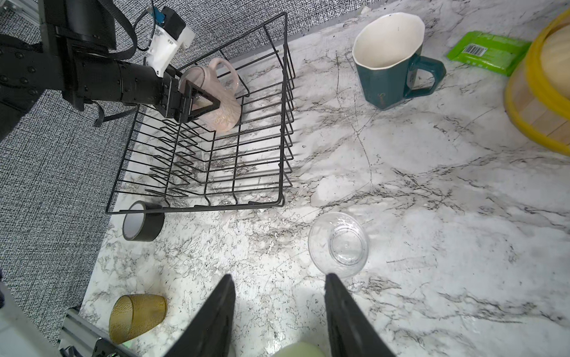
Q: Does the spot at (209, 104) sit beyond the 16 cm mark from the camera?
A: Yep
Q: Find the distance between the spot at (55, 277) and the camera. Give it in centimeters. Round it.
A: The range from the camera to the spot at (55, 277) is 59 cm.
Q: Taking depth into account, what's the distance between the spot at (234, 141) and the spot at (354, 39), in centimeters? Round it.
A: The 3D distance between the spot at (234, 141) and the spot at (354, 39) comes to 34 cm.
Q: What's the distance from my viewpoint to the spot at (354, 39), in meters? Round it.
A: In camera coordinates, the spot at (354, 39) has a depth of 0.43 m.
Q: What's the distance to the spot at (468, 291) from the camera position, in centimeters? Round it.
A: The distance between the lens and the spot at (468, 291) is 25 cm.
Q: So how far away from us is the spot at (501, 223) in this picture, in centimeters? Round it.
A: The spot at (501, 223) has a depth from the camera of 26 cm.
